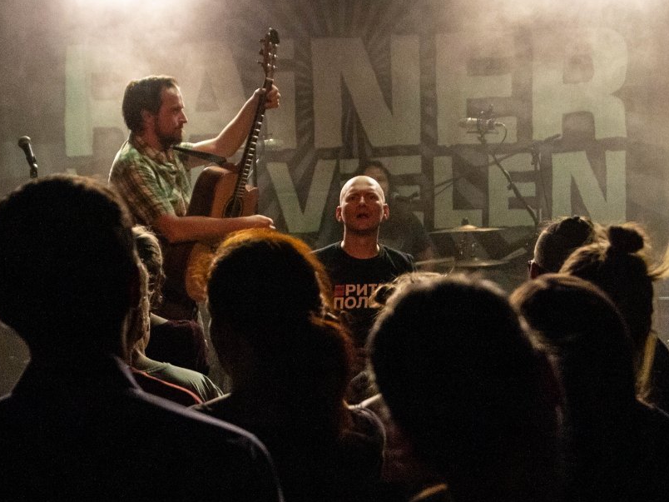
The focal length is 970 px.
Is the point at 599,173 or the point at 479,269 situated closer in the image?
the point at 479,269

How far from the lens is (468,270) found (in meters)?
6.66

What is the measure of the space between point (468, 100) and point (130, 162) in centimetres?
453

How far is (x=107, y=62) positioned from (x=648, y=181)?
16.1ft

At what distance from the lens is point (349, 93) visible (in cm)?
880

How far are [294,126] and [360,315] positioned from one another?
454cm

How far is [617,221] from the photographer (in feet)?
28.2

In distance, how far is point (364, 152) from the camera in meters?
8.76

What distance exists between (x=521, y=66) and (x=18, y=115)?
14.8 ft

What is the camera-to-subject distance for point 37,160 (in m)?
8.77

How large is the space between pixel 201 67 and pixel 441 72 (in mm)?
2156

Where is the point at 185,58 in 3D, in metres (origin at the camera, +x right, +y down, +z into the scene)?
(-1.35, -1.73, 8.78)

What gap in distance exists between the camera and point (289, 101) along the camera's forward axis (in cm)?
874

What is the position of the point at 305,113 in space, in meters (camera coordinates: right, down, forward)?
(-0.26, -1.25, 8.81)

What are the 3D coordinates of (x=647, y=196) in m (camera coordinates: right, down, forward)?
(2.72, -0.48, 8.37)

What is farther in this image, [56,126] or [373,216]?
[56,126]

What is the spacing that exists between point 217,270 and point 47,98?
7493mm

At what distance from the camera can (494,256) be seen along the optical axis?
24.2 ft

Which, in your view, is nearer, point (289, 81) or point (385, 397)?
point (385, 397)

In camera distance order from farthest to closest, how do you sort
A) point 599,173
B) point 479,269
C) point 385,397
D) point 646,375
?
1. point 599,173
2. point 479,269
3. point 646,375
4. point 385,397

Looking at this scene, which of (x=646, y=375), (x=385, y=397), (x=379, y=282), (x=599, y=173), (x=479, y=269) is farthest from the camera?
(x=599, y=173)

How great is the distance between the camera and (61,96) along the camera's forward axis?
28.9 feet

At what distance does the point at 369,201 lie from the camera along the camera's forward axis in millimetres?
4758
